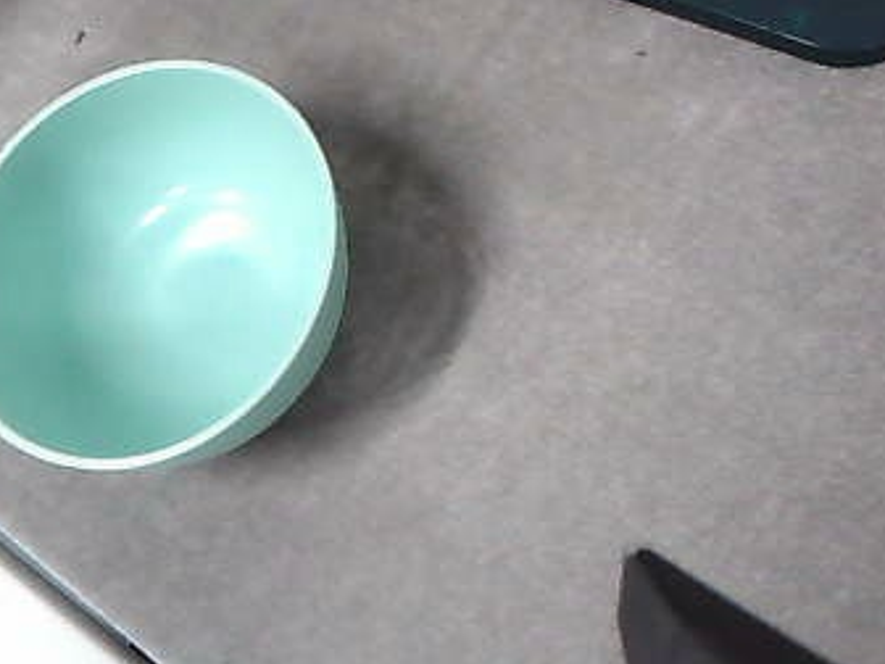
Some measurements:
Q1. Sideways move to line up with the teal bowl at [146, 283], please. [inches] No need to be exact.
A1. Approximately 2 in left.

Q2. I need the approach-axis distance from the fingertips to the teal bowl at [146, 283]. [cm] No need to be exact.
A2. I'd say 25 cm.

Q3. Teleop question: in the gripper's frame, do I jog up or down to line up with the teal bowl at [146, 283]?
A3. It's down.

